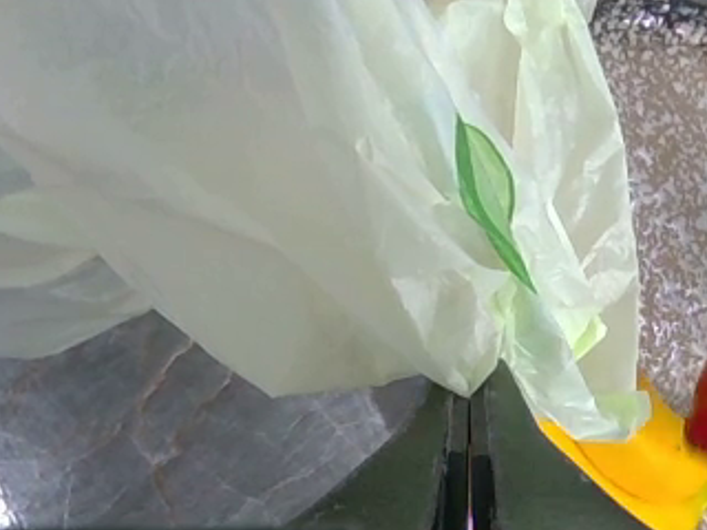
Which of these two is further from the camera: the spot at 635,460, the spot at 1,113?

The spot at 635,460.

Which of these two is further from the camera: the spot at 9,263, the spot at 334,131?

The spot at 9,263.

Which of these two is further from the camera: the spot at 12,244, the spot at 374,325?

The spot at 12,244.

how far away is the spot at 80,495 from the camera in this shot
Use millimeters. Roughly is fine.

330 millimeters.

